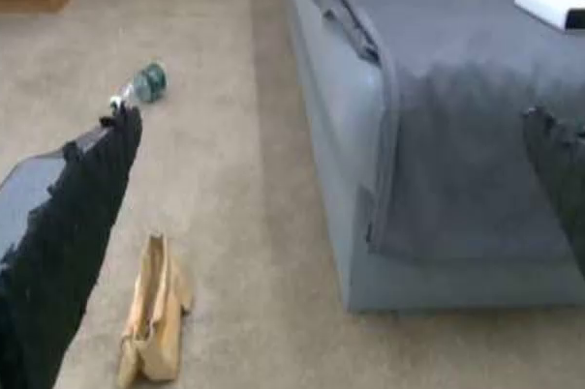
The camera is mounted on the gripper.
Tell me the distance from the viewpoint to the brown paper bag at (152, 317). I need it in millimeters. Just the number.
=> 617
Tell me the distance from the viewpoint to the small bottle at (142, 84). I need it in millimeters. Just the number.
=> 1144
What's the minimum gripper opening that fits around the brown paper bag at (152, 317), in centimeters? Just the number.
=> 7.4
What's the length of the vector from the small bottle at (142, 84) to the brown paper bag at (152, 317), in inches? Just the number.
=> 24.4
